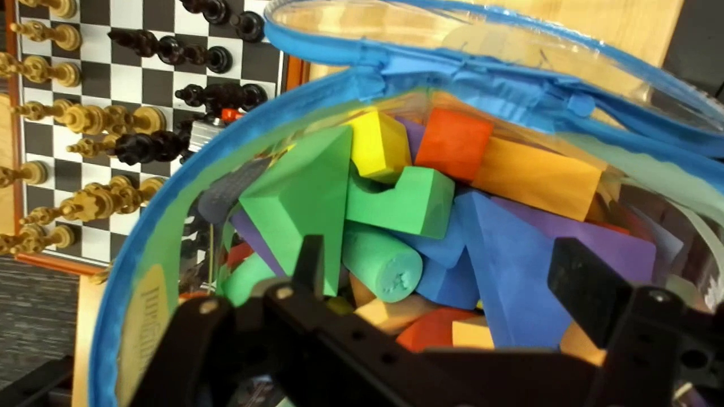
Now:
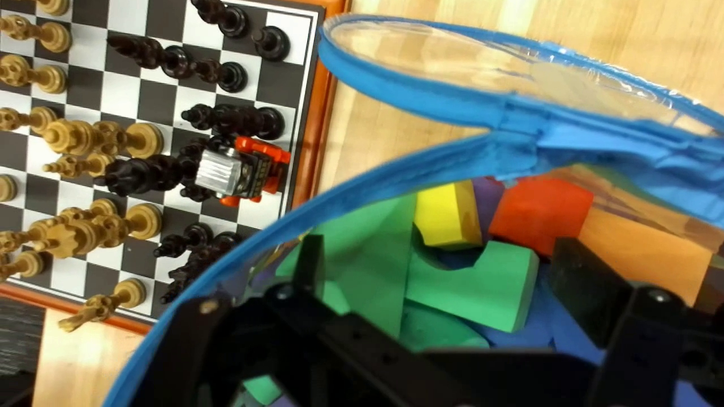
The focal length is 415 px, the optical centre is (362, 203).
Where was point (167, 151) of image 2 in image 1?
[169, 129]
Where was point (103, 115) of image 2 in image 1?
[113, 102]
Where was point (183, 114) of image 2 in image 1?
[176, 93]
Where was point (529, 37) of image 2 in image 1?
[477, 2]
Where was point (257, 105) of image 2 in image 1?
[242, 83]
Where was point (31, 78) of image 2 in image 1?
[51, 74]
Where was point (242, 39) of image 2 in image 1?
[225, 25]
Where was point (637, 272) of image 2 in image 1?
[543, 190]
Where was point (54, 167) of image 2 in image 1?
[75, 148]
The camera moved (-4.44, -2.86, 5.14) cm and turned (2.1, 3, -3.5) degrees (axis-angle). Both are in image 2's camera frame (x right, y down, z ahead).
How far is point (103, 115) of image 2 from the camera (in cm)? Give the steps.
Match in image 1: (113, 102)
Lens distortion: small
Without the rotation = (113, 102) rotated by (-2.1, -3, 3.5) degrees = (91, 99)
Shift in y = 99 − 115 = -16 px
Pixels from centre = 99 − 203 = -104 px
Depth = (focal length × move down − pixels from centre × move ahead) ÷ shift = (415 × (-2.86) − (-104) × 5.14) ÷ (-16) = (-1186.9 − (-534.56)) ÷ (-16) = -652.34 ÷ (-16) = 40.8 cm
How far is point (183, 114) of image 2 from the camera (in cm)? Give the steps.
Match in image 1: (176, 93)
Lens distortion: small
Without the rotation = (176, 93) rotated by (-2.1, -3, 3.5) degrees = (158, 95)
Shift in x = 158 − 183 = -25 px
Pixels from centre = 158 − 362 = -204 px
Depth = (focal length × move right − pixels from centre × move ahead) ÷ shift = (415 × (-4.44) − (-204) × 5.14) ÷ (-25) = (-1842.6 − (-1048.56)) ÷ (-25) = -794.04 ÷ (-25) = 31.8 cm
